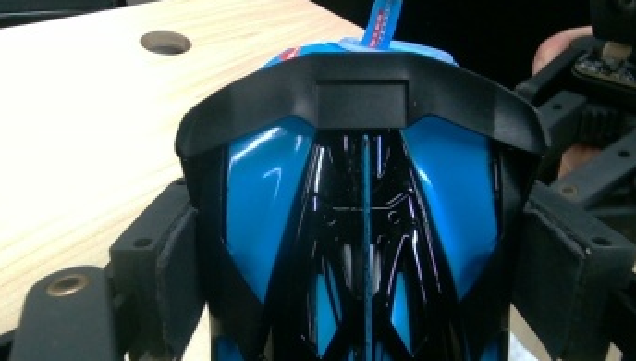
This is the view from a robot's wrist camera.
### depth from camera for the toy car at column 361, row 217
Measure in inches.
about 2.9 in

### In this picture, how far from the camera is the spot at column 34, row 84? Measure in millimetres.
about 315 mm

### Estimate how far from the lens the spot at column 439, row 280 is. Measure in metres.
about 0.073 m

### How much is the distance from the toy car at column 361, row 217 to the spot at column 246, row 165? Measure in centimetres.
about 2.3 cm

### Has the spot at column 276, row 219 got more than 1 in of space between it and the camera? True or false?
true

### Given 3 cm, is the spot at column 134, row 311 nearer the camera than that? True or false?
false

